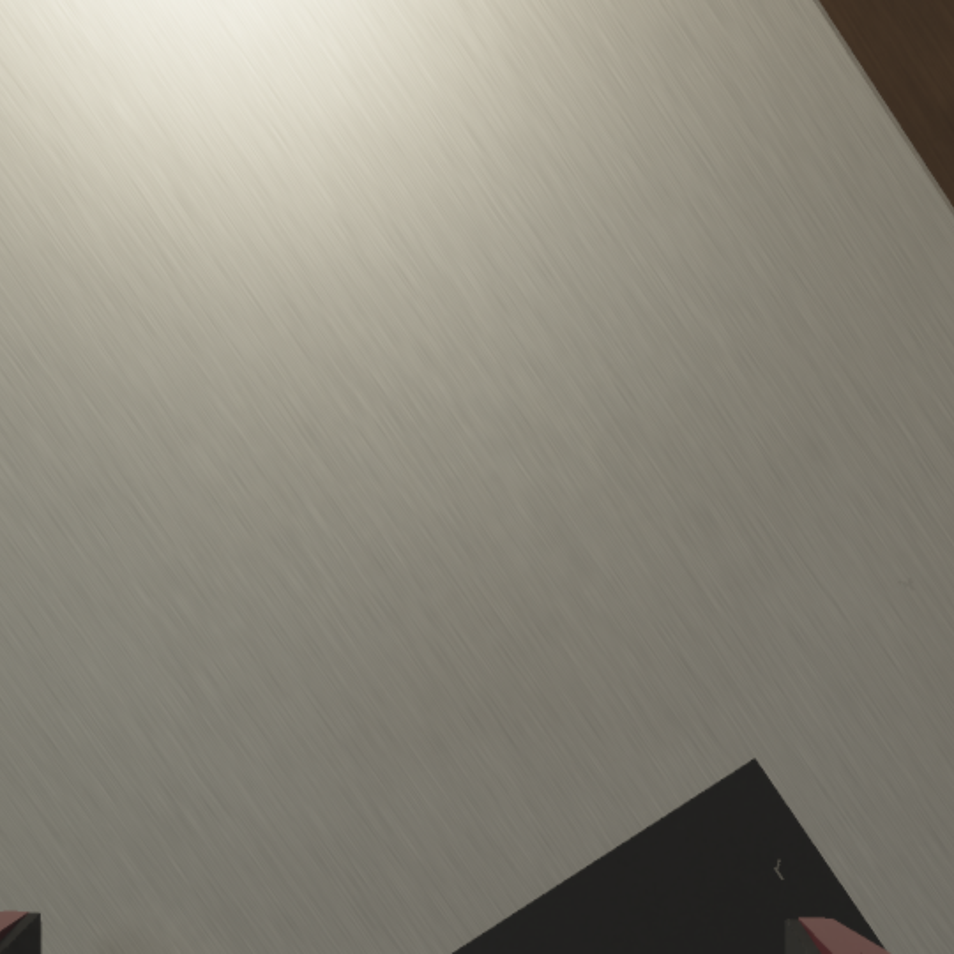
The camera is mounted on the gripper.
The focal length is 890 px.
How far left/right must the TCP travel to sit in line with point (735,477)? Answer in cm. My estimate is 6.2 cm right.
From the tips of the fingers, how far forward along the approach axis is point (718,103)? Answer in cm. Roughly 7.5 cm ahead of the tips.
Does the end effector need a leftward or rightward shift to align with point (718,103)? From what I can see, right.
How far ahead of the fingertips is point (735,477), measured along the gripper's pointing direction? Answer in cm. 7.8 cm ahead.
